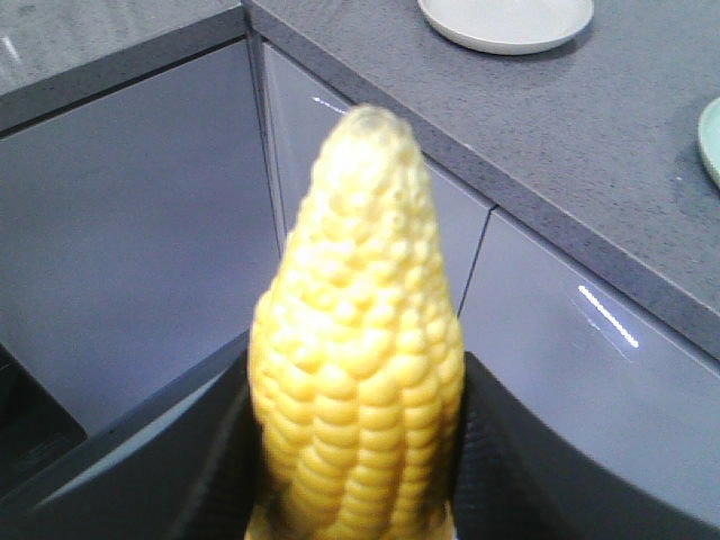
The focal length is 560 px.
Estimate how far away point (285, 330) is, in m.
0.089
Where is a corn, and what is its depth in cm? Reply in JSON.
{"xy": [356, 338], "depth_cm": 8.5}
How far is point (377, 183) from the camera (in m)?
0.081
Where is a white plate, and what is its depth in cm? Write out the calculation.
Pixel: (498, 27)
Opposite edges: (434, 27), (584, 27)
Size in pixels = 584 - 434 = 150 px
Actual size: about 15.9 cm
Depth = focal length * actual size / size in pixels = 560 * 15.9 / 150 = 59.4 cm
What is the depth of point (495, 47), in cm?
60.1
